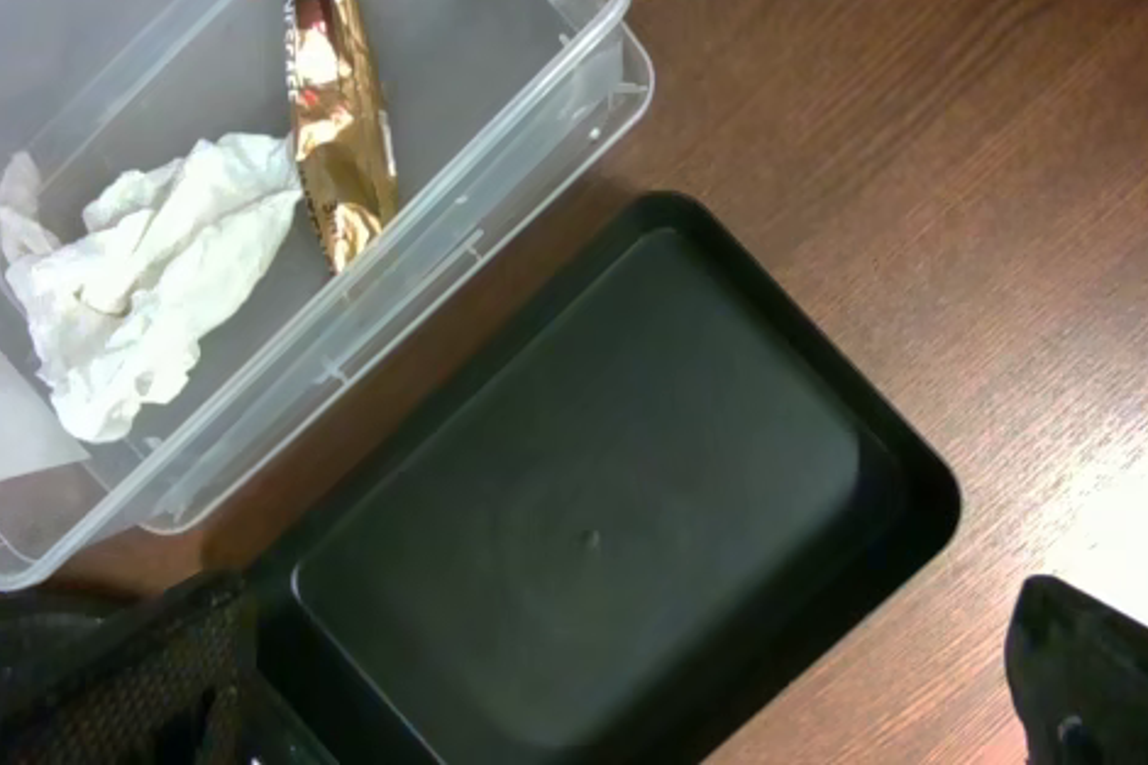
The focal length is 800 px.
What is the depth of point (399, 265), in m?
0.301
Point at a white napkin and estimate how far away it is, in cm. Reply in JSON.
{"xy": [125, 292], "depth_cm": 33.7}
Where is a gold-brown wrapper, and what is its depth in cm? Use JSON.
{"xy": [330, 67], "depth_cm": 32.8}
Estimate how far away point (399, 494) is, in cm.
37.0
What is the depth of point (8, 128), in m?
0.372
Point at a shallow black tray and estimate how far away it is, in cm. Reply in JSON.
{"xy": [658, 497], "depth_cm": 36.0}
